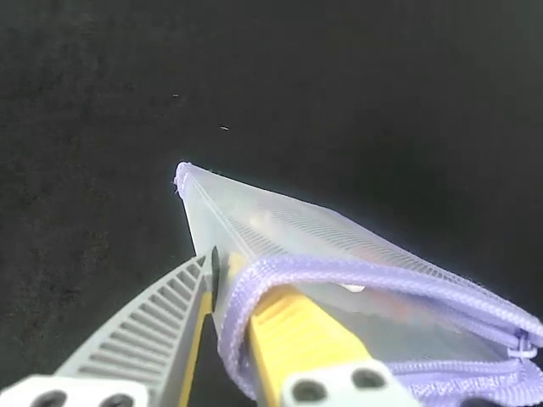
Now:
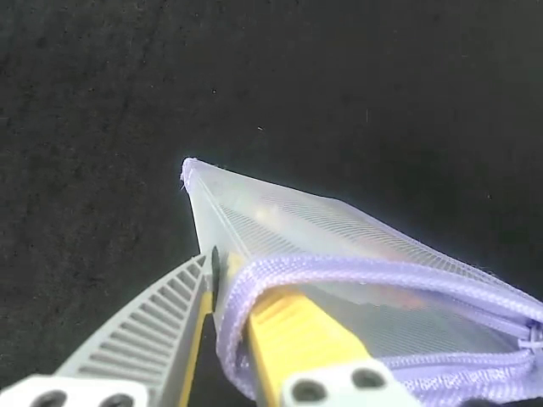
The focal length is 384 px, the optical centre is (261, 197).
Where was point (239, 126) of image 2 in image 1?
[202, 127]
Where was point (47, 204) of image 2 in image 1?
[16, 221]
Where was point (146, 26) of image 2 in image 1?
[99, 36]
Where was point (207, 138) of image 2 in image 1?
[171, 141]
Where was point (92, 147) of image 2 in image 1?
[55, 160]
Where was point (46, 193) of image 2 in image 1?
[13, 210]
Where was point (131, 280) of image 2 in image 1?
[107, 288]
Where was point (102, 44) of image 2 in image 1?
[56, 57]
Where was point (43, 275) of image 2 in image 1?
[18, 292]
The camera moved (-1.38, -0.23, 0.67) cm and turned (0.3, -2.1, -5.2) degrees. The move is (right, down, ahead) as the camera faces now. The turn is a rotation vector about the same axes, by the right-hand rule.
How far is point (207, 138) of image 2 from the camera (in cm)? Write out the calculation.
In image 1: (171, 141)
Lens distortion: small
With the camera's turn undone = (171, 141) rotated by (-0.3, 2.1, 5.2) degrees = (191, 136)
Parallax in x = 191 - 207 = -16 px
Pixels from centre = 191 - 261 = -70 px
Depth = (focal length * move right - pixels from centre * move ahead) / parallax = (384 * (-1.38) - (-70) * 0.67) / (-16) = (-529.92 - (-46.9)) / (-16) = -483.02 / (-16) = 30.2 cm
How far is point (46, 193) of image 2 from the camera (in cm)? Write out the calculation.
In image 1: (13, 210)
Lens distortion: small
With the camera's turn undone = (13, 210) rotated by (-0.3, 2.1, 5.2) degrees = (32, 190)
Parallax in x = 32 - 46 = -14 px
Pixels from centre = 32 - 261 = -229 px
Depth = (focal length * move right - pixels from centre * move ahead) / parallax = (384 * (-1.38) - (-229) * 0.67) / (-14) = (-529.92 - (-153.43)) / (-14) = -376.49 / (-14) = 26.9 cm
